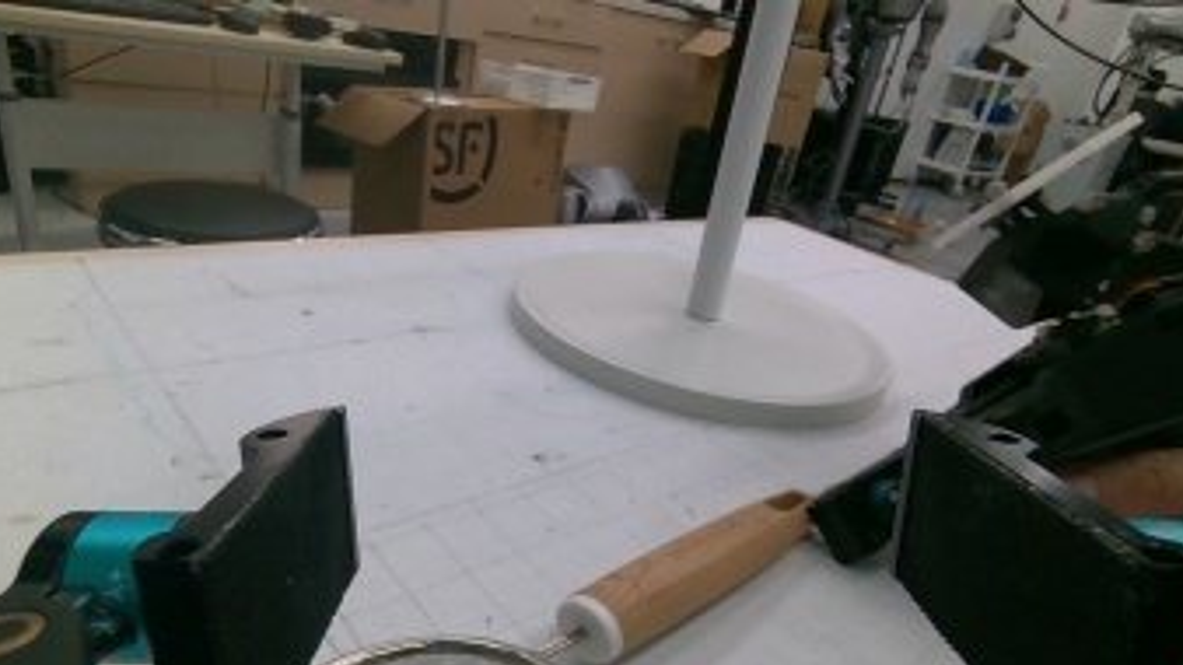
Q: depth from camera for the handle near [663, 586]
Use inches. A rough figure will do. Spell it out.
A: eight inches
